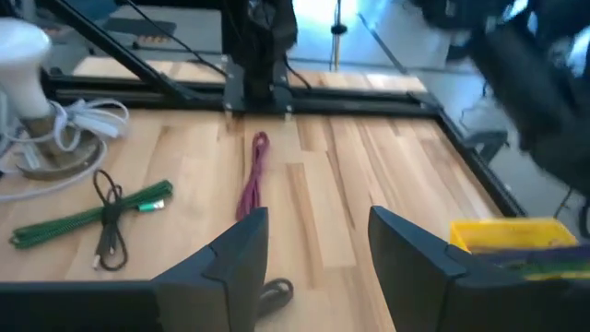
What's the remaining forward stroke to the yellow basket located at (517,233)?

225mm

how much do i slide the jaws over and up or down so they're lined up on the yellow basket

Right by 273mm, down by 154mm

